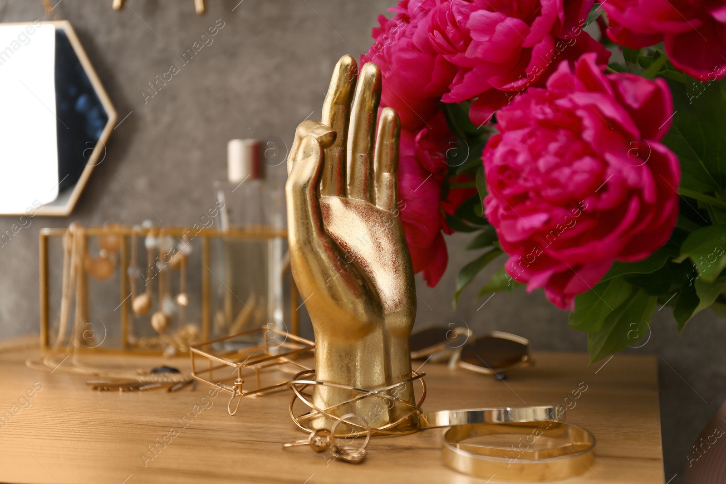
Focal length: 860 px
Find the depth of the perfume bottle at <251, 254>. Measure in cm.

It's roughly 56.2 centimetres from the lens.

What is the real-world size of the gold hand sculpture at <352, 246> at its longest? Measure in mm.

168 millimetres end to end.

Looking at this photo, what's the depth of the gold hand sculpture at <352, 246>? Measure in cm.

It's 39.3 centimetres away.

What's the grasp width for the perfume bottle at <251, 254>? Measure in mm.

Close to 46 millimetres.

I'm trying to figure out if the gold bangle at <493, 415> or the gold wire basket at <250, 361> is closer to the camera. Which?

The gold bangle is closer to the camera.

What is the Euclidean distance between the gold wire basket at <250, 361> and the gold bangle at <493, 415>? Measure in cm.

Just about 16.2 centimetres.

